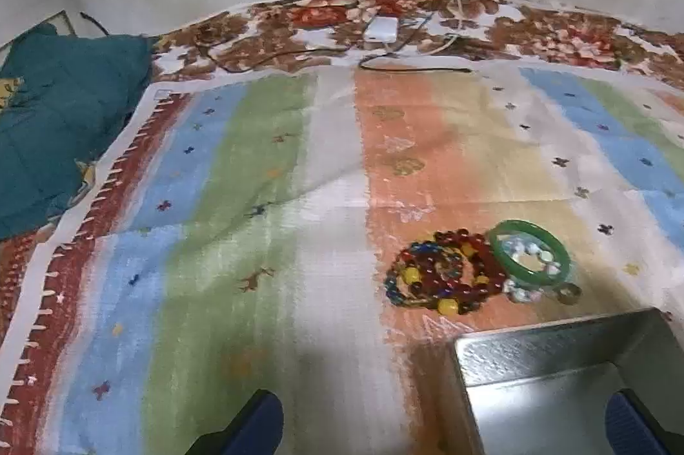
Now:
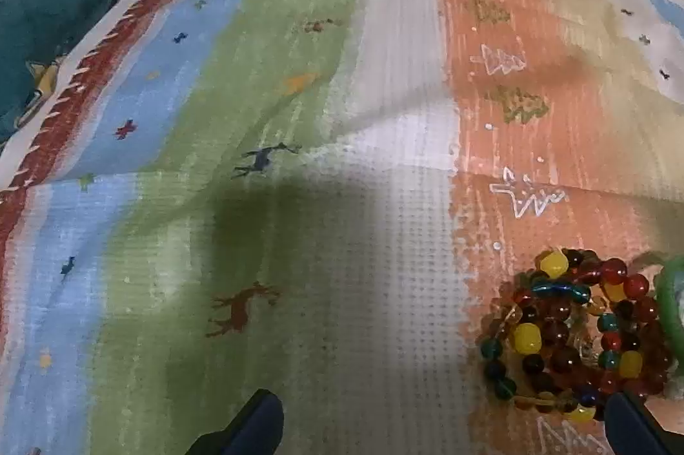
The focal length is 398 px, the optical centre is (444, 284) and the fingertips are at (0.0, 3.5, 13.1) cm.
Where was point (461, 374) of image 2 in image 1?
[375, 297]
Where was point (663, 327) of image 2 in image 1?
[499, 260]
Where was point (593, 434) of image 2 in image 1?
[461, 322]
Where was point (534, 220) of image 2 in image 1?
[414, 222]
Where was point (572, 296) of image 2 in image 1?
[435, 251]
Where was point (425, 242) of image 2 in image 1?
[351, 240]
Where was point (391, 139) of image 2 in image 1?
[329, 194]
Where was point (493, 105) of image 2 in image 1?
[387, 168]
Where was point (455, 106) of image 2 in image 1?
[365, 172]
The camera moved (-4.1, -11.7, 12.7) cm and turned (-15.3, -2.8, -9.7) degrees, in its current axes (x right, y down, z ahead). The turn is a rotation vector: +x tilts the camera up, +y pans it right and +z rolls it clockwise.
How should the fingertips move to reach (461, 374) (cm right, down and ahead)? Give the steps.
In image 1: (375, 297)
Lens distortion: small
With the camera's turn undone = (375, 297) rotated by (15.3, 2.8, 9.7) degrees = (401, 179)
Shift in y = 179 - 374 = -195 px
Pixels from centre = 179 - 284 = -105 px
Depth = (focal length * move down - pixels from centre * move ahead) / shift = (398 * (-11.7) - (-105) * 12.7) / (-195) = (-4656.6 - (-1333.5)) / (-195) = -3323.1 / (-195) = 17.0 cm
Right of the camera = (x - centre x) * depth / focal length = (461 - 444) * 17.0 / 398 = 0.7 cm
Down from the camera = (y - centre y) * depth / focal length = (374 - 284) * 17.0 / 398 = 3.8 cm
From the fingertips = (right, down, depth) - fingertips = (0.7, 3.8, 17.0) - (0.0, 3.5, 13.1) = (0.7, 0.3, 3.9) cm
Between the fingers? no
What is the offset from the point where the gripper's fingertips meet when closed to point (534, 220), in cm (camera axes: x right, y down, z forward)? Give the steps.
In image 1: (414, 222)
Lens distortion: small
With the camera's turn undone = (414, 222) rotated by (15.3, 2.8, 9.7) degrees = (453, 103)
Shift in y = 103 - 220 = -117 px
Pixels from centre = 103 - 284 = -181 px
Depth = (focal length * move down - pixels from centre * move ahead) / shift = (398 * (-11.7) - (-181) * 12.7) / (-117) = (-4656.6 - (-2298.7)) / (-117) = -2357.9 / (-117) = 20.2 cm
Right of the camera = (x - centre x) * depth / focal length = (534 - 444) * 20.2 / 398 = 4.6 cm
Down from the camera = (y - centre y) * depth / focal length = (220 - 284) * 20.2 / 398 = -3.2 cm
From the fingertips = (right, down, depth) - fingertips = (4.6, -3.2, 20.2) - (0.0, 3.5, 13.1) = (4.6, -6.7, 7.1) cm
Between the fingers? no
